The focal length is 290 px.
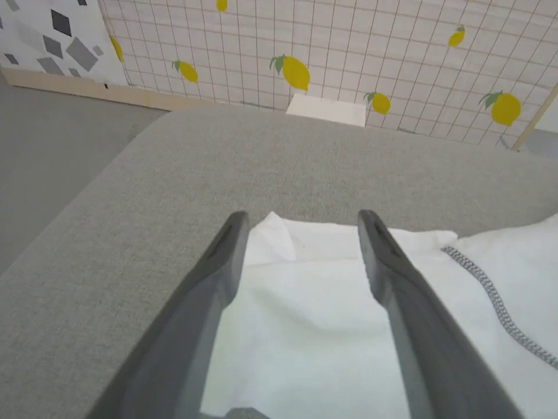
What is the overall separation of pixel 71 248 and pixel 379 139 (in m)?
0.336

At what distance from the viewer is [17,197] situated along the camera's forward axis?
0.755 meters

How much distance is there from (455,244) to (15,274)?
341 mm

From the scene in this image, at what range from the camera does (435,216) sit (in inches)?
9.95

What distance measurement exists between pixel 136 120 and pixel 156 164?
2.638 ft

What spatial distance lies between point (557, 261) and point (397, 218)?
113 millimetres

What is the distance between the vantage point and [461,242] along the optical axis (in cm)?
21.0

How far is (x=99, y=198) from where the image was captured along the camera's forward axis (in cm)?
28.0

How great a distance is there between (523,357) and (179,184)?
30.2 cm

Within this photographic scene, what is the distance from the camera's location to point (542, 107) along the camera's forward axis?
0.698 meters

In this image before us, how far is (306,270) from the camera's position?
0.186 m

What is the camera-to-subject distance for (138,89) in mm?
978

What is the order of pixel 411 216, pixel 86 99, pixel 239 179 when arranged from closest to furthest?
pixel 411 216 < pixel 239 179 < pixel 86 99

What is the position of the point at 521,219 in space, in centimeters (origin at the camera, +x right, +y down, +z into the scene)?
(22.6, 0.9, 25.2)

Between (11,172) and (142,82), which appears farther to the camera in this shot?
(142,82)

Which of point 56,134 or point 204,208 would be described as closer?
point 204,208

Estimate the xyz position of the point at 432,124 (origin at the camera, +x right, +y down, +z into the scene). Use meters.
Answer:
(0.452, -0.253, 0.813)

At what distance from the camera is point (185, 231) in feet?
0.808

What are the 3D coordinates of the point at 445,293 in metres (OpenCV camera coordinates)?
(0.111, 0.056, 0.186)

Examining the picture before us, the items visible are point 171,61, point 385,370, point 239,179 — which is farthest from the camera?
point 171,61

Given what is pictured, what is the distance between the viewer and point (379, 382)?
0.157 metres

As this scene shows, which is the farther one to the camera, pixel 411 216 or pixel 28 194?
pixel 28 194

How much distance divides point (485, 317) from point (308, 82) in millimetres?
774
